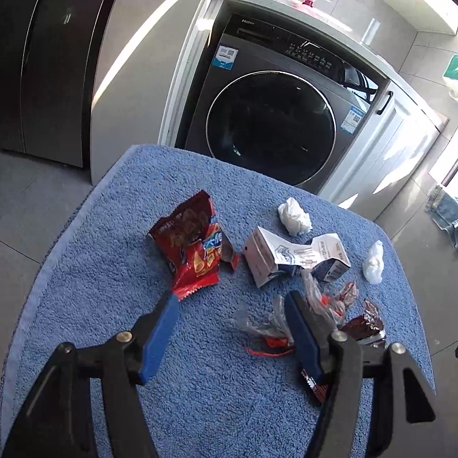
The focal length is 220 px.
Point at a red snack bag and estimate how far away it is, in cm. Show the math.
Location: (188, 236)
Opposite edges: (176, 207), (208, 285)
Size in the image = sqrt((208 - 176)**2 + (285 - 207)**2) = 84 px
Actual size ~ 7.4 cm
Distance = focal length * actual size / size in the image = 220 * 7.4 / 84 = 19.4 cm
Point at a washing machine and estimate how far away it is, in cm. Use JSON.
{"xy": [282, 107], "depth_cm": 63.5}
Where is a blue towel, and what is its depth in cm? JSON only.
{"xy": [214, 400], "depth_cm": 13.6}
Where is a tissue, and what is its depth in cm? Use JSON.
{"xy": [294, 218], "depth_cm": 28.3}
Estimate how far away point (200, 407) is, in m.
0.128
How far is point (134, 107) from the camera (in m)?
0.610
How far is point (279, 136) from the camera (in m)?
0.714
